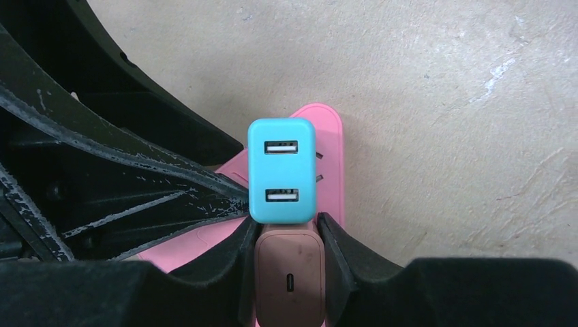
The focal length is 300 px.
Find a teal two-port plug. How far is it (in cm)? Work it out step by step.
Pixel: (281, 170)
Endpoints: (281, 119), (283, 223)
Apparent size = √((283 − 281)² + (223 − 119)²) = 104 px
Actual size ≈ 3.9 cm
Depth = focal length × actual size ÷ apparent size = 300 × 3.9 ÷ 104 = 11.2 cm
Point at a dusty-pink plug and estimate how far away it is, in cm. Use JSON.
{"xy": [290, 272], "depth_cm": 11.3}
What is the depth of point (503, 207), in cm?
16.2
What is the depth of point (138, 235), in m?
0.133
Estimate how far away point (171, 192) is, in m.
0.127
